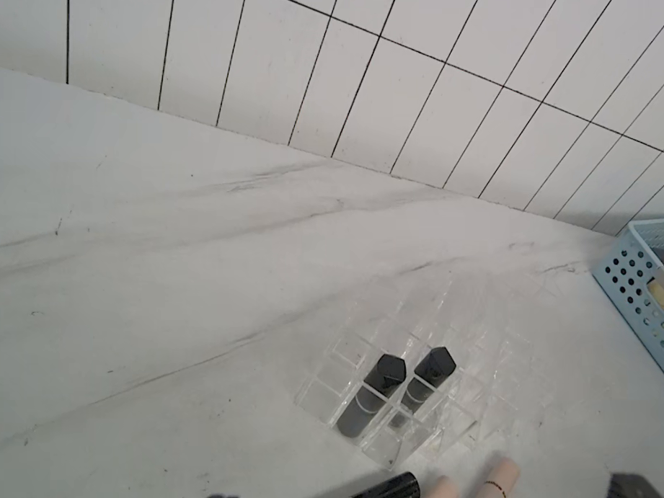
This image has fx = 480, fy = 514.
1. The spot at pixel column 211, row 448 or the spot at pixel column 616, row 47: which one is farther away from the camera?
The spot at pixel column 616, row 47.
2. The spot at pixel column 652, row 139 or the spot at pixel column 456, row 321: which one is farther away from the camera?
The spot at pixel column 652, row 139.
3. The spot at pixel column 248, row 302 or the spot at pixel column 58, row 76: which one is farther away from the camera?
The spot at pixel column 58, row 76.
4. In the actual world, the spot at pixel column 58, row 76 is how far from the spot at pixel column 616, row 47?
Approx. 22.3 inches.
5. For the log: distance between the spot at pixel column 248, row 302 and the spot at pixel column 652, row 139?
Approx. 21.3 inches.
